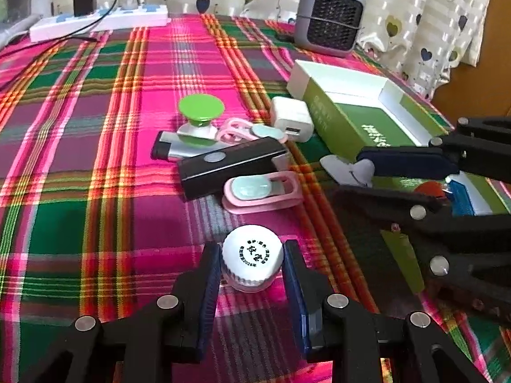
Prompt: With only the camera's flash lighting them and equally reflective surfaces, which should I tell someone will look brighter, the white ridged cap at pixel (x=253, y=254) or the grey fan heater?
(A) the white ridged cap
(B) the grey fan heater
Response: A

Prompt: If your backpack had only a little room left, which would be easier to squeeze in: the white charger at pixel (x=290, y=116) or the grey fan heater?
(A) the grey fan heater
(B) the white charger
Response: B

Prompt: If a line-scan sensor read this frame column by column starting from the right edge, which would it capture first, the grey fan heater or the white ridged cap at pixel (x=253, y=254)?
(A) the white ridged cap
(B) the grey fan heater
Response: B

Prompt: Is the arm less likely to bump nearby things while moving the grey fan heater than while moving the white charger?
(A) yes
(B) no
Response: B

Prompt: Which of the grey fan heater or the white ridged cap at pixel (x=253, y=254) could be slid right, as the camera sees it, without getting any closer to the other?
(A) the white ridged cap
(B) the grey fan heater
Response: B

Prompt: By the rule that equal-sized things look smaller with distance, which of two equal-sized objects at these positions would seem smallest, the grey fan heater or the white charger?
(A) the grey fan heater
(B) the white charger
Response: A

